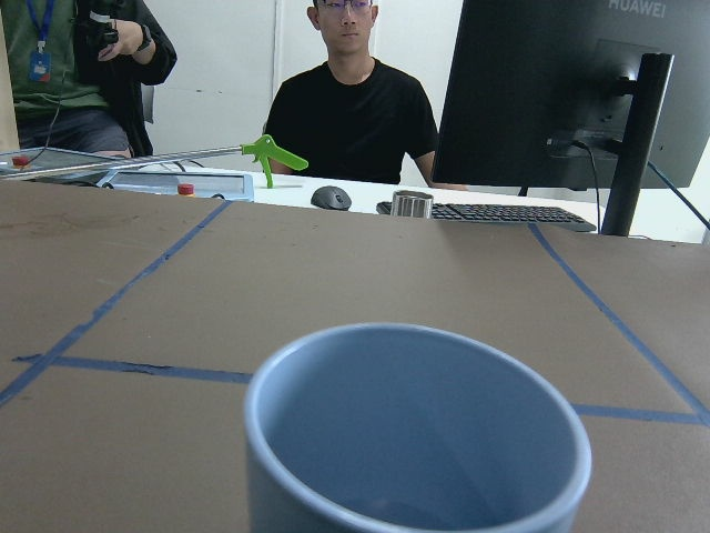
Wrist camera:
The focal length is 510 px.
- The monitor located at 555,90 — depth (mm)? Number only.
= 723
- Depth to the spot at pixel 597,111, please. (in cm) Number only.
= 75.7
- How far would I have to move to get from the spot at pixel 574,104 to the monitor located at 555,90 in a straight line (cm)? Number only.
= 4.1
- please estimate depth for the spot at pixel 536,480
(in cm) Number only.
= 13.0
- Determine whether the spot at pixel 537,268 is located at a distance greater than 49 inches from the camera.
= no
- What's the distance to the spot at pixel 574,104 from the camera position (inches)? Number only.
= 29.2
